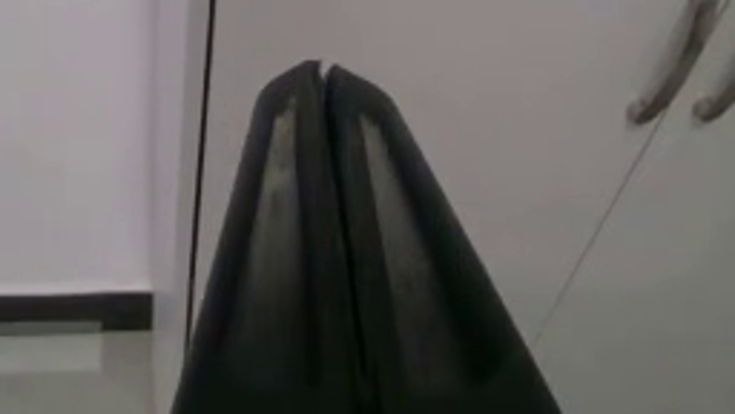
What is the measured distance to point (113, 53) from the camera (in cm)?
59.3

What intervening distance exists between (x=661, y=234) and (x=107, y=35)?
1.144 feet

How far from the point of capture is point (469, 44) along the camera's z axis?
362mm

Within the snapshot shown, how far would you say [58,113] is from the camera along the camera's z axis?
2.040 ft

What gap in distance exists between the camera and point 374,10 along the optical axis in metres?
0.34

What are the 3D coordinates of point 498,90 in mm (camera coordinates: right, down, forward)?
(51, -48, 385)

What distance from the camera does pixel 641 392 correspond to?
2.035 feet

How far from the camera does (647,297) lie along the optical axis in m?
0.53

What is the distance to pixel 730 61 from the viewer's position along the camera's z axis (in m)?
0.40

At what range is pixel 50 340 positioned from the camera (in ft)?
2.63

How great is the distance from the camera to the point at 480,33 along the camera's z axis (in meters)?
0.36

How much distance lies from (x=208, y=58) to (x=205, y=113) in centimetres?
2.8

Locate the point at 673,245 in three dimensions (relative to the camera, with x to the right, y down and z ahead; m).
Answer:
(0.151, 0.018, 0.498)

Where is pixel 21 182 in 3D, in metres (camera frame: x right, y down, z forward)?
(-0.258, -0.018, 0.666)

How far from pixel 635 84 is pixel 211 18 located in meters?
0.18
